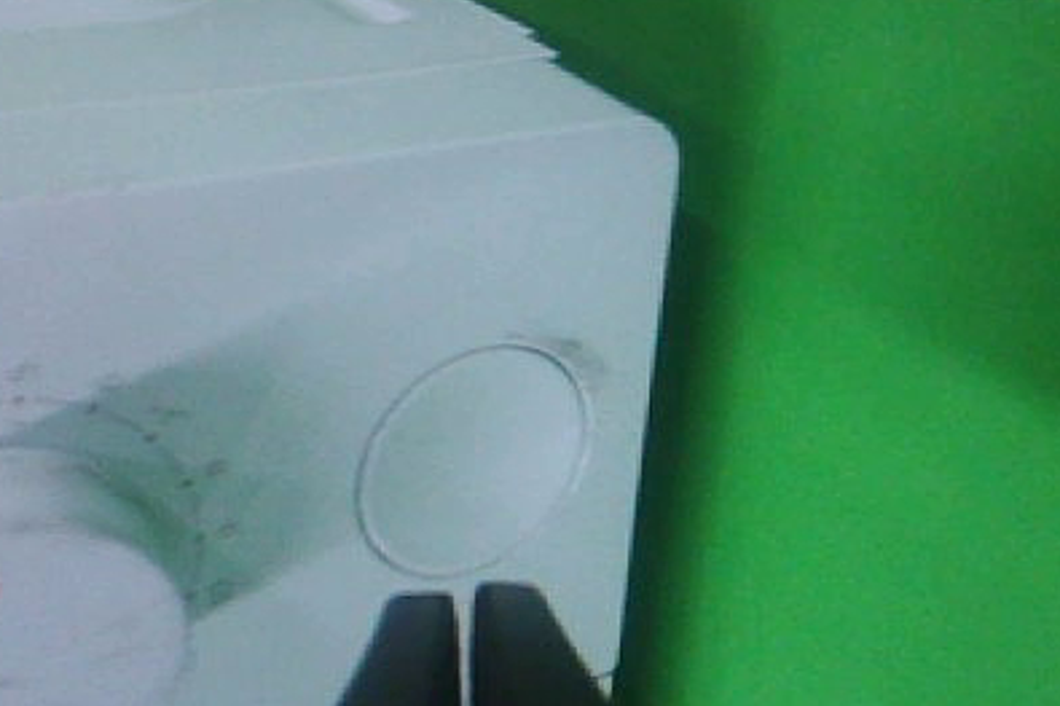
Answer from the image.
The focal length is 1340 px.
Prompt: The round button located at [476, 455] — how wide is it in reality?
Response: It measures about 4 cm.

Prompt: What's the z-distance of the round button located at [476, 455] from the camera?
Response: Somewhere near 18 cm.

